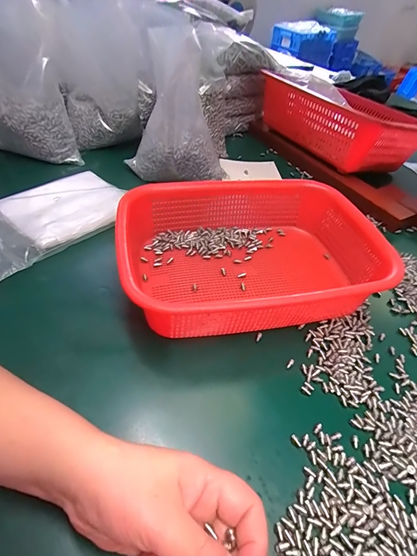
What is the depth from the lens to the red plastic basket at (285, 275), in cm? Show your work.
Opposite edges: (118, 277), (399, 256)
Physical size across the line of sight ≈ 32.6 cm
Size in pixels = sqrt((399 - 118)^2 + (277 - 256)^2) = 282 px
Focal length ≈ 320 px
Distance from the camera = focal length * physical size / size in pixels = 320 * 32.6 / 282 = 37.0 cm
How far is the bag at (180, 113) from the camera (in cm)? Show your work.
Opposite edges: (149, 28), (178, 181)
Physical size across the line of sight ≈ 23.8 cm
Size in pixels = sqrt((178 - 149)^2 + (181 - 28)^2) = 156 px
Distance from the camera = focal length * physical size / size in pixels = 320 * 23.8 / 156 = 48.8 cm
